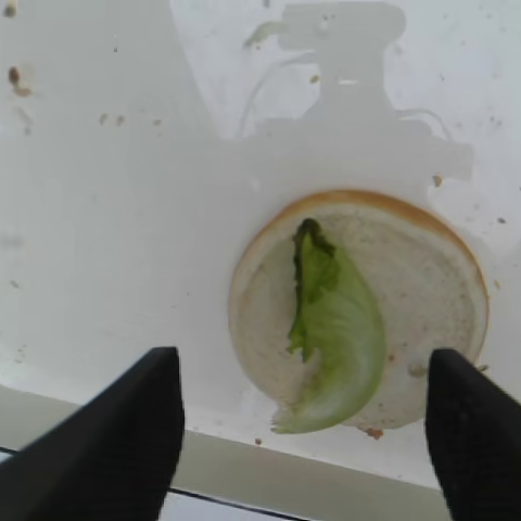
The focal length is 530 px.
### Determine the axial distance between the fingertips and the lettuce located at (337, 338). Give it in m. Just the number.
0.065

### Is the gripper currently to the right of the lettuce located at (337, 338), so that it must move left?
No.

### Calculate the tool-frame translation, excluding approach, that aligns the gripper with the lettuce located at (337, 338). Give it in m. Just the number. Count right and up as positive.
[0.012, -0.027]

